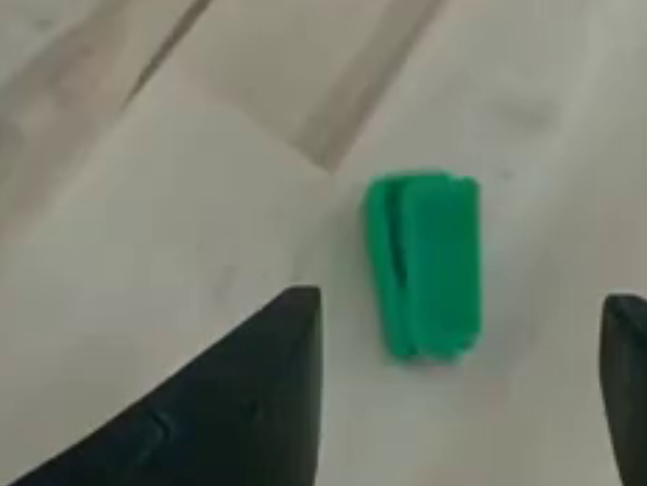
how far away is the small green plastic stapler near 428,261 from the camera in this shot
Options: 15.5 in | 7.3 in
7.3 in
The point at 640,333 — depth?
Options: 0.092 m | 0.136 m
0.092 m
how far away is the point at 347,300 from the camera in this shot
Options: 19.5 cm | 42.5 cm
19.5 cm
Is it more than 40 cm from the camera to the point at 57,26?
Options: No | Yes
No
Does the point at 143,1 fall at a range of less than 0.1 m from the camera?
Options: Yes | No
No
